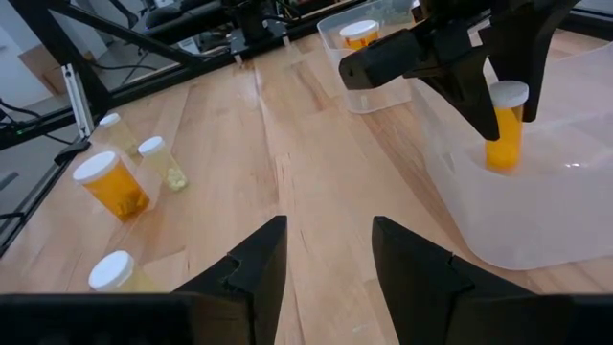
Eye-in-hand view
Query: alignment move for the white cap near column 510, row 93?
Result: Right: 12.5 centimetres and up: 3.4 centimetres
Query: Forward gap along the gripper's pointing direction between gripper tips and the white cap near column 510, row 93?
Result: 11.3 centimetres
